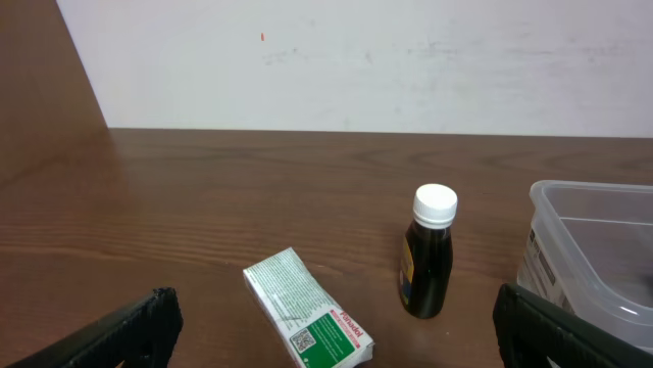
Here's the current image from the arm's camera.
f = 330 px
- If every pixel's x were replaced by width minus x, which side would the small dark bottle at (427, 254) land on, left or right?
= left
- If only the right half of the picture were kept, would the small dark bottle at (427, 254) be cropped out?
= no
